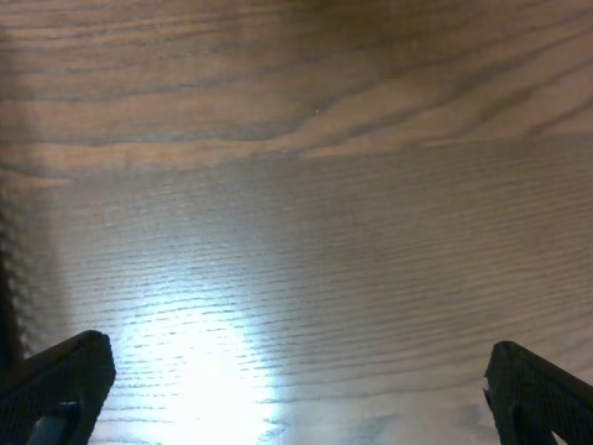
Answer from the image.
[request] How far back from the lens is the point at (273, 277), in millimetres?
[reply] 255 mm
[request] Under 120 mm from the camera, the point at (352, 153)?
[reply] no
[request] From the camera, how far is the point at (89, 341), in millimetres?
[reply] 92 mm
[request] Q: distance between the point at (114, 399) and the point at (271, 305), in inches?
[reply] 4.8 in
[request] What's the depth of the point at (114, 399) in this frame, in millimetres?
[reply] 264 mm
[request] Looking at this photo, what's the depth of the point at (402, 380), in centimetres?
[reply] 27.0 cm
